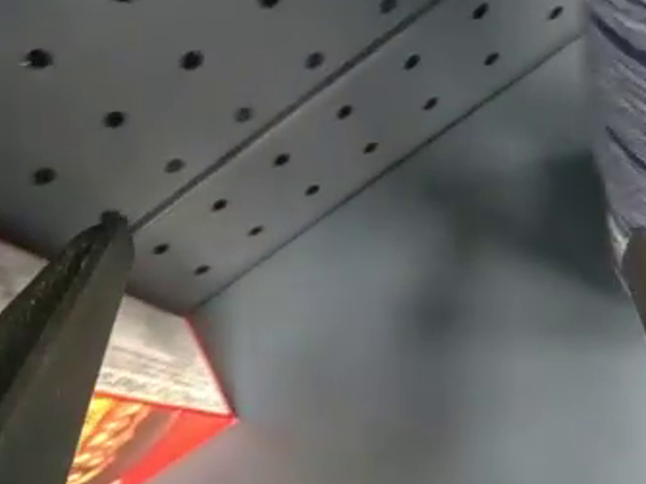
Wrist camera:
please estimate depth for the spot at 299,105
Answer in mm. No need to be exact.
186 mm.
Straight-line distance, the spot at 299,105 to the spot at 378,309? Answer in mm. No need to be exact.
72 mm.
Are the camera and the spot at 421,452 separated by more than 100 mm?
Yep.
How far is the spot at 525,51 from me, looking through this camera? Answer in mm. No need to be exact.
214 mm.
